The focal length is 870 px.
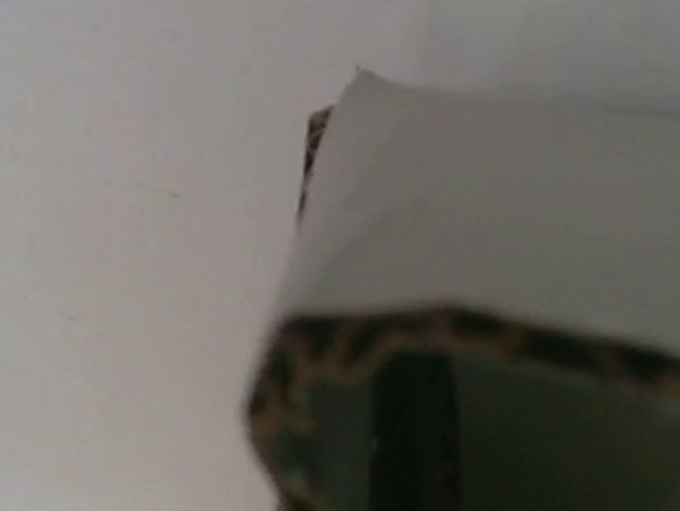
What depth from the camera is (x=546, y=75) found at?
0.225ft

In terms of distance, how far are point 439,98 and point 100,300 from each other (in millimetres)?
44

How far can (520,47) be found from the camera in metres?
0.068

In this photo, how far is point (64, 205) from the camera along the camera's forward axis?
90mm

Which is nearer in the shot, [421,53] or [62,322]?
[421,53]

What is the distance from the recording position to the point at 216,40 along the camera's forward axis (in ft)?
0.250

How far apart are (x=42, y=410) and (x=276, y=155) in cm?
5.0

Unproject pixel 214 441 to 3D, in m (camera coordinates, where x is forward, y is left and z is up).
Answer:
(0.099, 0.015, -0.022)

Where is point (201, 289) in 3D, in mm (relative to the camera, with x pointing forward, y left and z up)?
(89, 14, -4)

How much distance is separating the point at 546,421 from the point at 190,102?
4.8cm

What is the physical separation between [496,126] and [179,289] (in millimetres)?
37

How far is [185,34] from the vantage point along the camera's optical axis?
0.252 ft

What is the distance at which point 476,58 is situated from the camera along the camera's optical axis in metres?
0.070

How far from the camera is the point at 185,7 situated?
0.249ft

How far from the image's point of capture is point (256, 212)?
0.083 metres

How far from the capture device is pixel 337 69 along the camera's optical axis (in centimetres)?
7.4

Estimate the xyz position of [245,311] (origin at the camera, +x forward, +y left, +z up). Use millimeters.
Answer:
(89, 10, -6)

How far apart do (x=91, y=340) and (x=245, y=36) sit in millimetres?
42

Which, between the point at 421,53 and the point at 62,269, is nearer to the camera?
the point at 421,53

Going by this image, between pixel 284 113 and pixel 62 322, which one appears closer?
pixel 284 113
